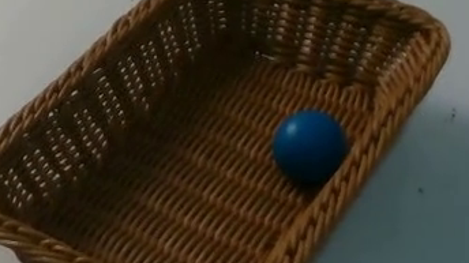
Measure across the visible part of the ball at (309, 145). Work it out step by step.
Actual span: about 4.5 cm
Edges: (283, 175), (334, 117)
Apparent span = sqrt((334 - 283)^2 + (175 - 117)^2) = 77 px
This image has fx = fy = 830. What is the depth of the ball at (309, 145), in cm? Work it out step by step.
Distance from the camera = focal length * actual span / apparent span = 830 * 4.5 / 77 = 48.5 cm
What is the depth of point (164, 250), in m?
0.490
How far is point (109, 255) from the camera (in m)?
0.489
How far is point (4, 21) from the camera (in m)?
0.654
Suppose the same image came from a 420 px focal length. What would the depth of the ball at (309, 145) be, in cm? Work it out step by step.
Distance from the camera = focal length * actual span / apparent span = 420 * 4.5 / 77 = 24.5 cm
